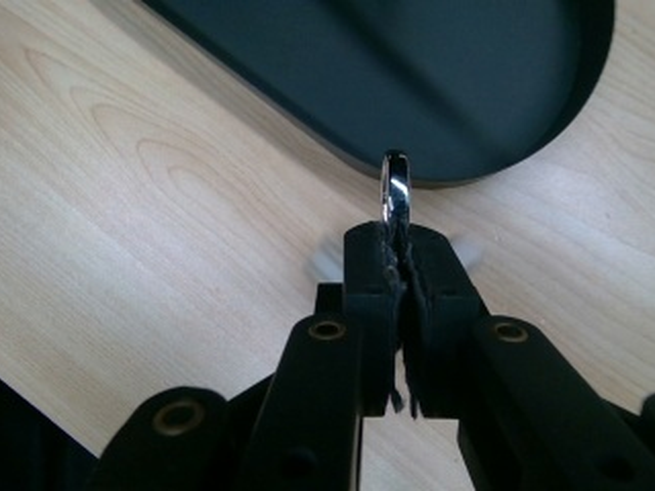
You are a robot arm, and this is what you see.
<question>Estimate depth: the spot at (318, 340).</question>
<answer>Around 0.071 metres.</answer>
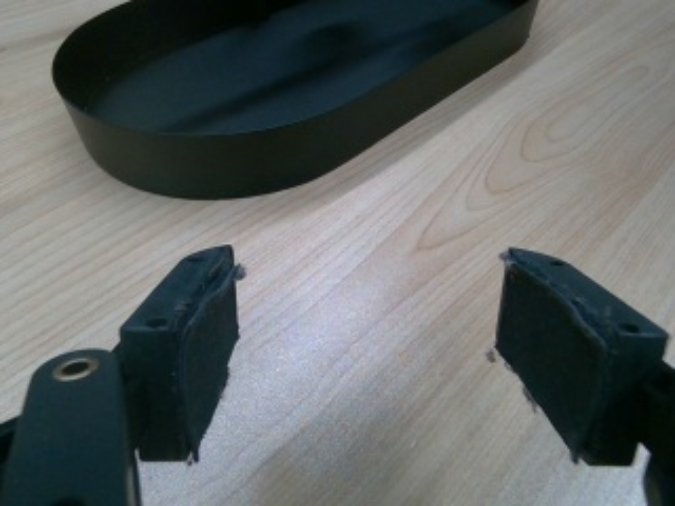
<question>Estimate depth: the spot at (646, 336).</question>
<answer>Around 0.065 metres.</answer>
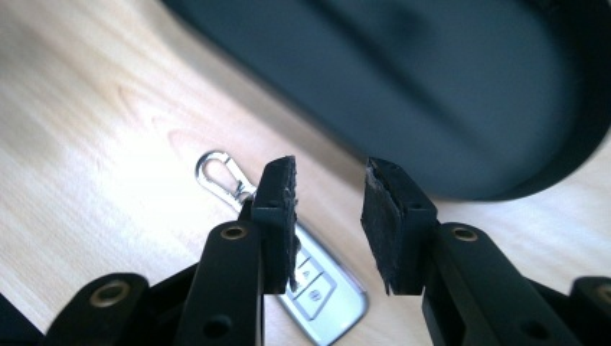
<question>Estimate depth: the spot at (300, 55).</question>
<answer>Around 0.197 metres.</answer>
